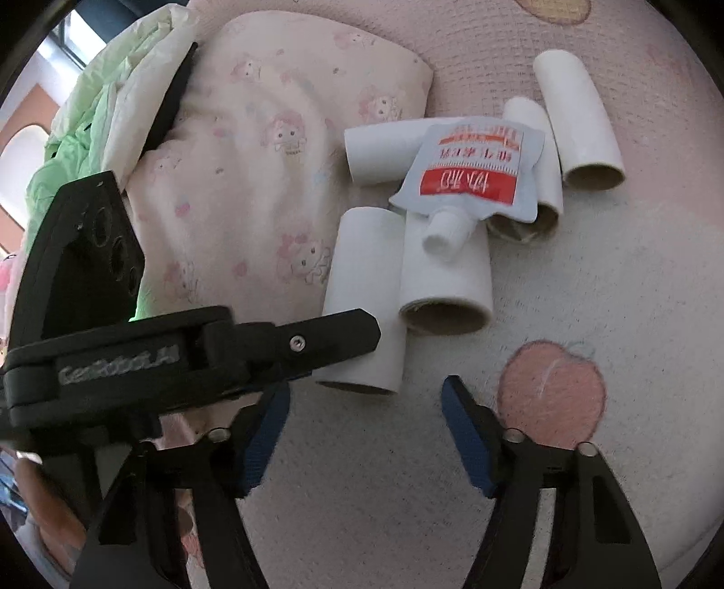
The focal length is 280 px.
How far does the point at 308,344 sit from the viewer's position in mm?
91

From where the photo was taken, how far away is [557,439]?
0.093m

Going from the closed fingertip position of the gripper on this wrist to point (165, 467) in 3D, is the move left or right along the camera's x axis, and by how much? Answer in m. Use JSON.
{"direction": "left", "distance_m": 0.059}

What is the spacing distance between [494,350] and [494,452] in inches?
2.67

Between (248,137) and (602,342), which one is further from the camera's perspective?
(248,137)

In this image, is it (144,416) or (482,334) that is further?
(482,334)

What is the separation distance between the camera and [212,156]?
0.486 feet

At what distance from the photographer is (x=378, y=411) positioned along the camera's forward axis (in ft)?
0.471

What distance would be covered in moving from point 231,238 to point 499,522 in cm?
17.4

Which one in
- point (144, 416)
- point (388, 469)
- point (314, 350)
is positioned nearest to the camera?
point (144, 416)

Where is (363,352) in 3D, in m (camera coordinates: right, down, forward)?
(0.000, 0.017, 0.107)

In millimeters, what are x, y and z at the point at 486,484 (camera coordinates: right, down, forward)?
(35, 50, 63)

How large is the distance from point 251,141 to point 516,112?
0.175 meters

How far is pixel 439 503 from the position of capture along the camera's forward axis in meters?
0.108

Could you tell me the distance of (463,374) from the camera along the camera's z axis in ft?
0.430

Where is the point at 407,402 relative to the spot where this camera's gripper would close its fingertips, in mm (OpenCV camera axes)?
(22, 13, 10)

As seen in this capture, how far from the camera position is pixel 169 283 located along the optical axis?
134mm

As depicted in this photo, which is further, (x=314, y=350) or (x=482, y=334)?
(x=482, y=334)

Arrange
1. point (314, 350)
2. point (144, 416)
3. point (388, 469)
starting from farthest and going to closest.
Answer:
point (388, 469), point (314, 350), point (144, 416)

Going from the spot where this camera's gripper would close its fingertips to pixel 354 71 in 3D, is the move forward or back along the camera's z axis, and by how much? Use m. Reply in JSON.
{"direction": "forward", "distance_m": 0.037}

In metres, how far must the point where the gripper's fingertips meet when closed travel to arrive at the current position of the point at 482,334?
0.064

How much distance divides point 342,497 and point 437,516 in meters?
0.054

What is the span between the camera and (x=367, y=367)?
0.371ft

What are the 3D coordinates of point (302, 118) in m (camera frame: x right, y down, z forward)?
(-0.044, -0.134, 0.163)

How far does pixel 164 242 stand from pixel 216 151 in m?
0.071

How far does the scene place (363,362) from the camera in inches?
4.44

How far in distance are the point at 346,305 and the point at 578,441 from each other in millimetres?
126
